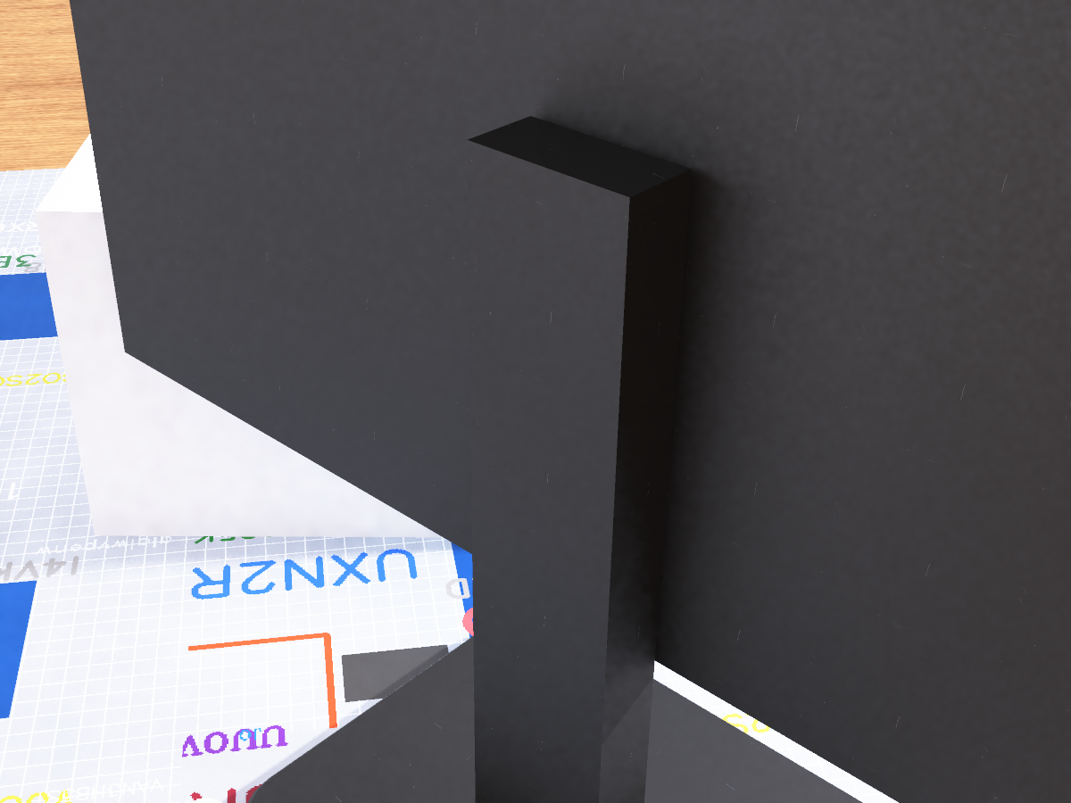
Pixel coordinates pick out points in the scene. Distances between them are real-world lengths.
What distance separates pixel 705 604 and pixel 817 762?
0.586 ft

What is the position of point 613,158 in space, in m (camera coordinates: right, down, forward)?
(0.020, -0.062, 0.366)

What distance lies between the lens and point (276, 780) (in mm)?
542

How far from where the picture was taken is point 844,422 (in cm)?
36.0

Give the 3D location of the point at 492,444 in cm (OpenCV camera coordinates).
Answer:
(-1.3, 1.3, 41.9)

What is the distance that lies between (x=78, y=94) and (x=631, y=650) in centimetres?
386.0

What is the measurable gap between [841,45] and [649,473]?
0.134 metres

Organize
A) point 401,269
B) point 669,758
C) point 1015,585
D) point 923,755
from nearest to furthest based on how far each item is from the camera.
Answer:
point 1015,585 → point 923,755 → point 401,269 → point 669,758

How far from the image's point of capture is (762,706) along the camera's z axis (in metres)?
0.423

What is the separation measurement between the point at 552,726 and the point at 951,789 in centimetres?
12.8

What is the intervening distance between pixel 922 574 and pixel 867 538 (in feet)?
0.054

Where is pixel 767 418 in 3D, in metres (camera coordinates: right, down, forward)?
(0.061, 0.004, 0.378)

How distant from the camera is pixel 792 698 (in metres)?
0.413

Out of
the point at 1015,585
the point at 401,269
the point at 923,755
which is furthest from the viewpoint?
the point at 401,269

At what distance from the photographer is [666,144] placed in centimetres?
36.5

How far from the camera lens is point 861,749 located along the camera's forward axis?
40.1cm

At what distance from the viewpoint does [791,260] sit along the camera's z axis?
352 millimetres

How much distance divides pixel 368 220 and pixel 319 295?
4.6cm

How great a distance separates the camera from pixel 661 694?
585 mm

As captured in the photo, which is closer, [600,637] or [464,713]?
[600,637]

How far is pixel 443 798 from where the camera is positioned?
536 millimetres

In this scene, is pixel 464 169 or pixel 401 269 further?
pixel 401 269
